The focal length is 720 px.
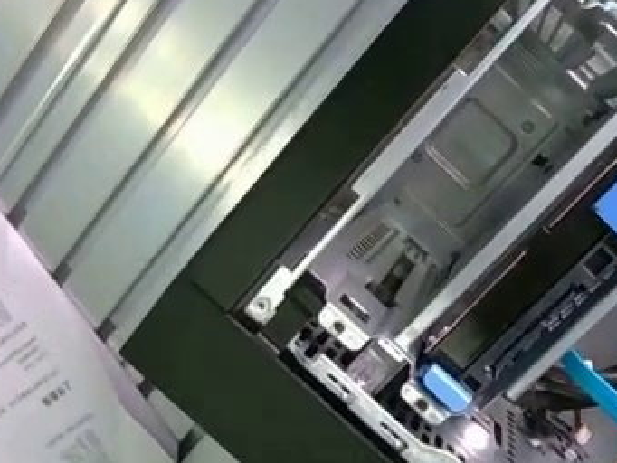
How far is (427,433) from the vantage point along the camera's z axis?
23.1 centimetres

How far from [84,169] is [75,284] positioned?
0.068 m

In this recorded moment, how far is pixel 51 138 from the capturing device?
1.387 feet

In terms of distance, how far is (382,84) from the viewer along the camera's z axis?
193 millimetres

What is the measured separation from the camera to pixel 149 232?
417 millimetres

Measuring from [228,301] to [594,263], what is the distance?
0.360 ft

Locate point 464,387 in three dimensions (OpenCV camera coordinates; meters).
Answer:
(0.049, 0.050, 0.220)

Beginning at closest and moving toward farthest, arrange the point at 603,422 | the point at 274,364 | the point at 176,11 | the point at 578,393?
1. the point at 274,364
2. the point at 578,393
3. the point at 603,422
4. the point at 176,11

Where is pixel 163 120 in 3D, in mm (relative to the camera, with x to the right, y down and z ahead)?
(-76, -59, 403)

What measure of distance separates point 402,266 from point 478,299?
95 mm

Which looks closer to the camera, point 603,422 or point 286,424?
point 286,424

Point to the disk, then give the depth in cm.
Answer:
(543, 290), 20.9 cm

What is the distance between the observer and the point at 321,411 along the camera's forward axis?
214 mm

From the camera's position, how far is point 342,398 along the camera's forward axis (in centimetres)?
21.6

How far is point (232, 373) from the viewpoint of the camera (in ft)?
0.720

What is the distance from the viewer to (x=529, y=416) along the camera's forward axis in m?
0.330

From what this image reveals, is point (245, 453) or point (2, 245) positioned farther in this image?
point (2, 245)

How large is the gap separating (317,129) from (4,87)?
0.286 meters
